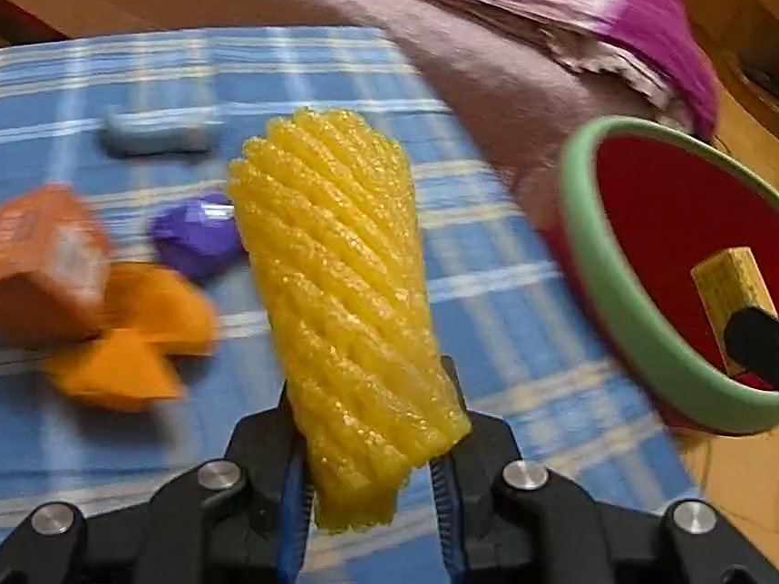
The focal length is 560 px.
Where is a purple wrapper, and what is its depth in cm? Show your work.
Pixel: (201, 236)
Endpoints: (184, 201), (207, 282)
Span in pixels = √((207 - 184)² + (282 - 201)²) = 84 px
Actual span ≈ 3.8 cm
Depth = focal length · actual span / span in pixels = 560 · 3.8 / 84 = 25.3 cm
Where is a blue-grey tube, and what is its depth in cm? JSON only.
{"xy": [160, 131], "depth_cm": 28.6}
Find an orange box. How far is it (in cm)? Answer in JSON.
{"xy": [43, 263], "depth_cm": 16.8}
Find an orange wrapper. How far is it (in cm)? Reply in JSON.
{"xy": [138, 340], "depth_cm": 19.5}
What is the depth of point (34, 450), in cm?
17.2
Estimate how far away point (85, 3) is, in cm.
91.7
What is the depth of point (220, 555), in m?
0.064
